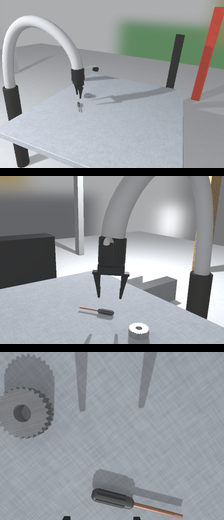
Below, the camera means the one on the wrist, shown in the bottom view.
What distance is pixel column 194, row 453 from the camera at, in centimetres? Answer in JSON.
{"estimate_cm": 20.3}
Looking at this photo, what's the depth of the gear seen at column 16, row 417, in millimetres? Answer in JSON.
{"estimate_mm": 178}
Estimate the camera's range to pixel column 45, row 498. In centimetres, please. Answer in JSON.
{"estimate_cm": 20.8}
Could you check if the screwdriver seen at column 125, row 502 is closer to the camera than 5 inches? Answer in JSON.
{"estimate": false}
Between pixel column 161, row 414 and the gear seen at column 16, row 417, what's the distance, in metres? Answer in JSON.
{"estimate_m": 0.144}
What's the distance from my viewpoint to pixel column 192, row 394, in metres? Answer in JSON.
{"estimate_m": 0.192}
